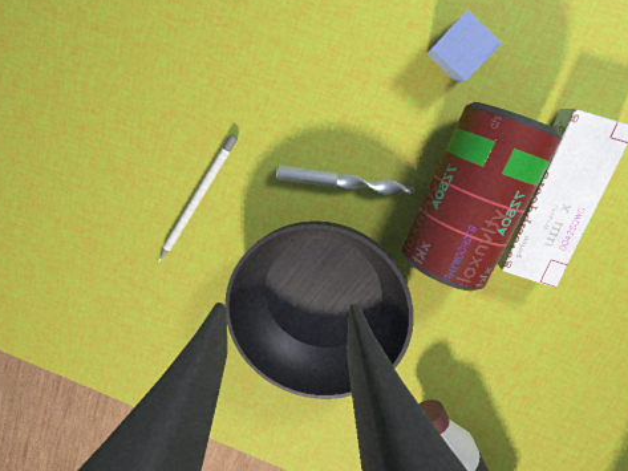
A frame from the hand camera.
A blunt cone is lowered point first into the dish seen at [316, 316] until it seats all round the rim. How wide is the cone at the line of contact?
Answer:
about 14.3 cm
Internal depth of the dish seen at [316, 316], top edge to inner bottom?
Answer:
about 4.1 cm
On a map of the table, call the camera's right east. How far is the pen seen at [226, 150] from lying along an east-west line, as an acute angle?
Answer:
about 56°
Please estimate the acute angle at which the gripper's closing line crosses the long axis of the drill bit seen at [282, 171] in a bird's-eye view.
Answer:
about 6°
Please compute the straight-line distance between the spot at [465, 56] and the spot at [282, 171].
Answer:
about 15.8 cm
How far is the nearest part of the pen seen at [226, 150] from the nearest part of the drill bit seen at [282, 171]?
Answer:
about 4.1 cm
